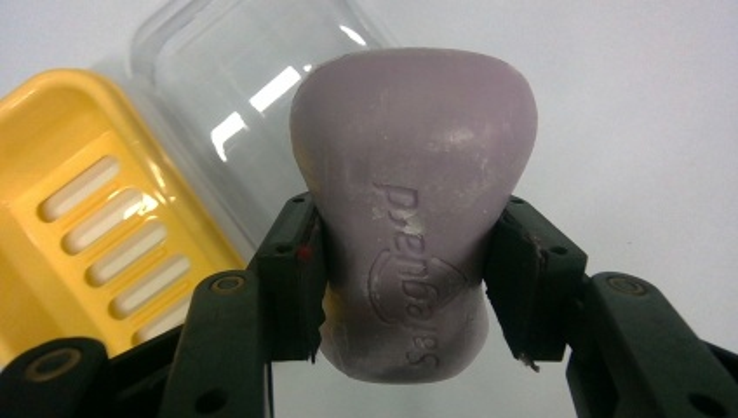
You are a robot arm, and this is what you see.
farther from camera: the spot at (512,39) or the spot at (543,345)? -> spot at (512,39)
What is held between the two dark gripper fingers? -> A pinkish-purple bar of soap is held between the gripper fingers.
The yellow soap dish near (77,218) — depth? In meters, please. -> 0.162
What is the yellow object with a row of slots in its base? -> It is a soap dish.
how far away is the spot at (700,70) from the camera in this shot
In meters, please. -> 0.169
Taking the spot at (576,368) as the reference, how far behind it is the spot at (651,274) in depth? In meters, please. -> 0.103
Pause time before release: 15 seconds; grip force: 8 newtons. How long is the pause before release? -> 15 seconds
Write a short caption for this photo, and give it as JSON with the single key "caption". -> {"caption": "A robot gripper holds a bar of Safeguard soap above a white surface"}
